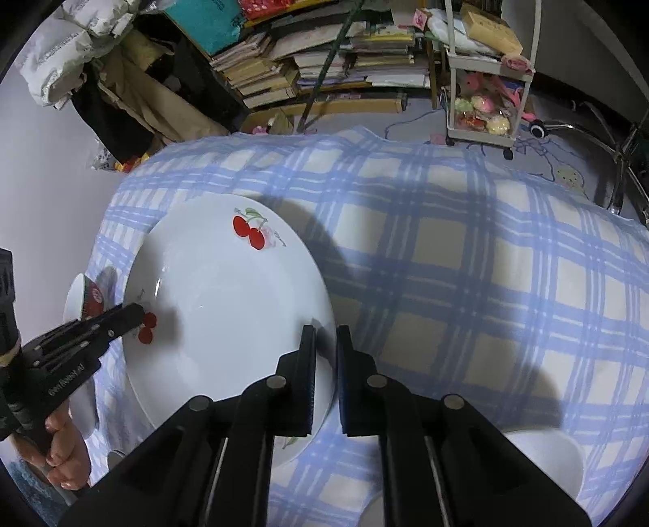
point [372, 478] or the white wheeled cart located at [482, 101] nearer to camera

It looks like point [372, 478] is nearer.

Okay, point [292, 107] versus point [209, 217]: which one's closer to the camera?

Point [209, 217] is nearer the lens.

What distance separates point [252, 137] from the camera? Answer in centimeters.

27.3 cm from the camera.

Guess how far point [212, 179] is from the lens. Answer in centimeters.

Around 21.5 cm.

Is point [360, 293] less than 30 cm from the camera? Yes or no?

Yes.

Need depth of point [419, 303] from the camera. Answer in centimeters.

12.6 cm, roughly.

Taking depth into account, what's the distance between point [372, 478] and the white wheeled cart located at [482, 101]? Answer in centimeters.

77.2 cm

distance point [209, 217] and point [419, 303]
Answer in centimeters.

That's roughly 14.3 cm.

